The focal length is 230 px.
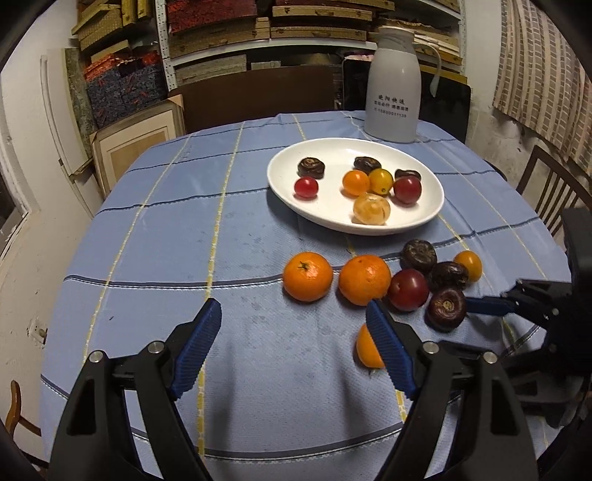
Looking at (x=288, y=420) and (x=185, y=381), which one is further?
(x=288, y=420)

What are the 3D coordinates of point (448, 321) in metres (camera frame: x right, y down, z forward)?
(0.136, 0.069, 0.158)

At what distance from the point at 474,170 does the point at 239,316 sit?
1.761 ft

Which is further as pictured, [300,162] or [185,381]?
[300,162]

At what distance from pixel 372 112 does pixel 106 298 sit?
621 millimetres

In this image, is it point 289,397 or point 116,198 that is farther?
point 116,198

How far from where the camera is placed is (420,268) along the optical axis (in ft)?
0.668

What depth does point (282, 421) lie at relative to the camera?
0.130 m

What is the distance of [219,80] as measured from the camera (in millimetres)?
912

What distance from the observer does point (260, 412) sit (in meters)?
0.135

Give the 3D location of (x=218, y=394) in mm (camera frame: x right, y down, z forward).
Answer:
(-60, 120, 144)

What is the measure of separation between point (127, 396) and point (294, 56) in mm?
1423

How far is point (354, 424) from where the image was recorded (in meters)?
0.124

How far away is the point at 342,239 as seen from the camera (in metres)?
0.257

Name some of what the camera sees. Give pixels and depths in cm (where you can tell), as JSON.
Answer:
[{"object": "white plate", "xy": [333, 213]}, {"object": "white thermos jug", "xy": [392, 96], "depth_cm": 39.4}, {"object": "small orange tomato", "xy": [365, 352], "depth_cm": 14.8}, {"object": "wooden chair", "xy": [551, 192]}]

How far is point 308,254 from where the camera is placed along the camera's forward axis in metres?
0.200

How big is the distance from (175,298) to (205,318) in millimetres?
141

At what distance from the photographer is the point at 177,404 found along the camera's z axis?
134mm
